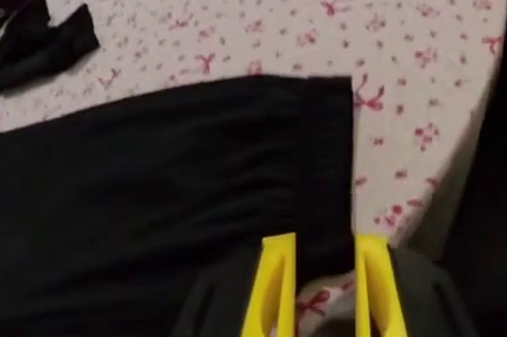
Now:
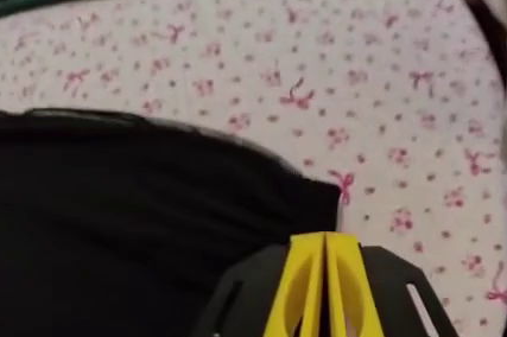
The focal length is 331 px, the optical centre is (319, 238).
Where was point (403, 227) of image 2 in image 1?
out of view
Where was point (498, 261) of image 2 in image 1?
out of view
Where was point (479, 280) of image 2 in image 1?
out of view
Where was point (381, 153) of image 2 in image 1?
out of view
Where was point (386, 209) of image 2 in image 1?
out of view
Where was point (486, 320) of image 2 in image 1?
out of view
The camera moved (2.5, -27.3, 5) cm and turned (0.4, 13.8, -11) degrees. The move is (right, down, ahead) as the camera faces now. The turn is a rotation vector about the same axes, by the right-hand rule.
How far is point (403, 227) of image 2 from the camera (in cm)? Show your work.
Same point in image 1: out of view, so can't triangulate
Depth: about 22.2 cm
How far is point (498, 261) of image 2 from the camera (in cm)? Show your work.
Same point in image 1: out of view, so can't triangulate
Depth: about 22.4 cm
